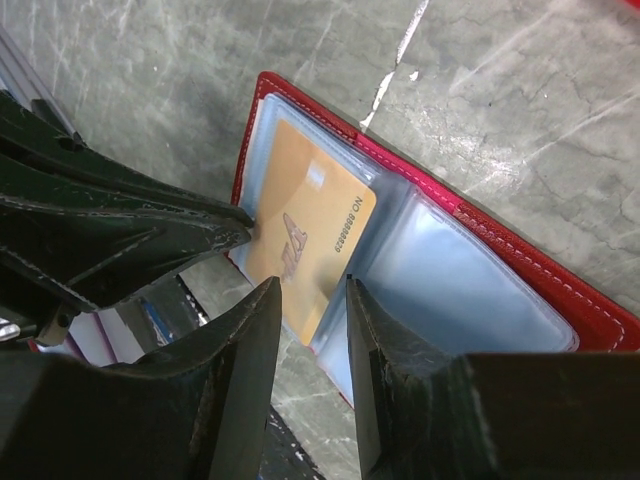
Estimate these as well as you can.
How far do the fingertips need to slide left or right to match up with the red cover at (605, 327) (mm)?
Right by 79 millimetres
